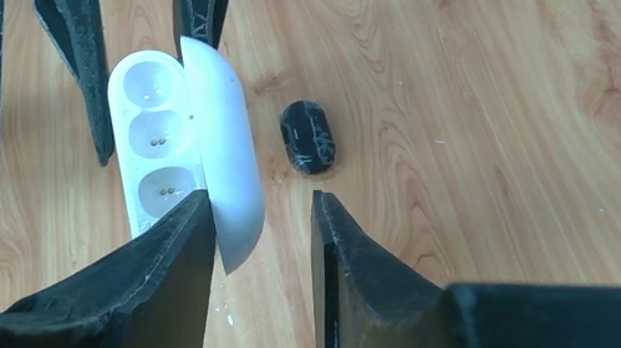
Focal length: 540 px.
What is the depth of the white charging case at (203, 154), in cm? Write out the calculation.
Actual size: about 3.6 cm
Edge pixels: (120, 170), (252, 146)
Apparent size = sqrt((252 - 120)^2 + (170 - 146)^2) = 134 px
Distance = focal length * actual size / apparent size = 540 * 3.6 / 134 = 14.5 cm
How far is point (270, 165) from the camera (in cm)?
46.2
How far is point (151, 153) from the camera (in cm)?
14.6
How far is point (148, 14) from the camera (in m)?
0.567
